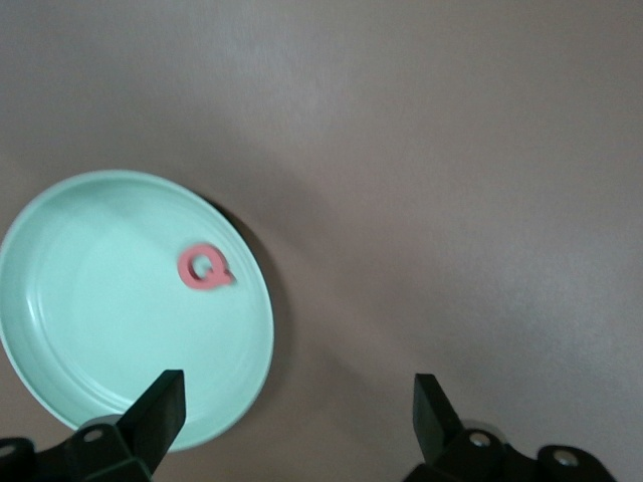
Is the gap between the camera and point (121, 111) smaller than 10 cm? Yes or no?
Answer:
No.
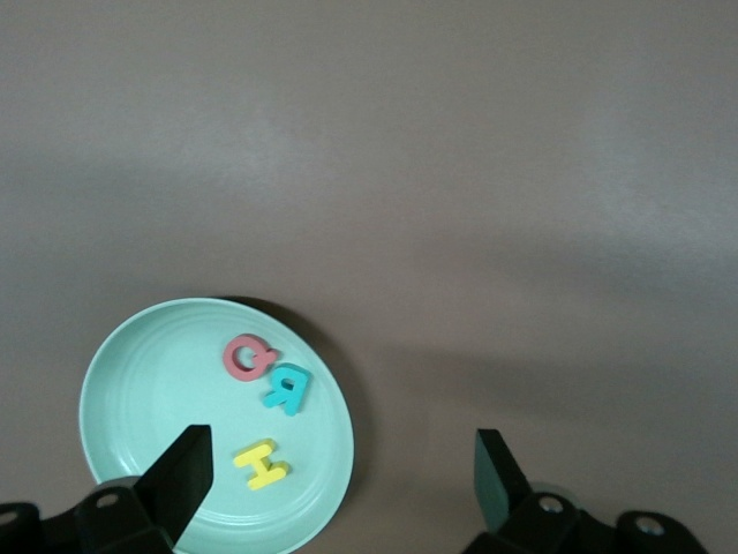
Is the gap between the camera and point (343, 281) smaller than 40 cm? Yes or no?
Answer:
Yes.
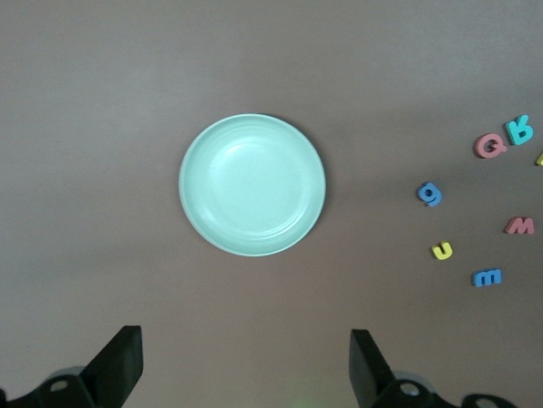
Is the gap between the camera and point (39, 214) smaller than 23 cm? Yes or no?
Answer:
No.
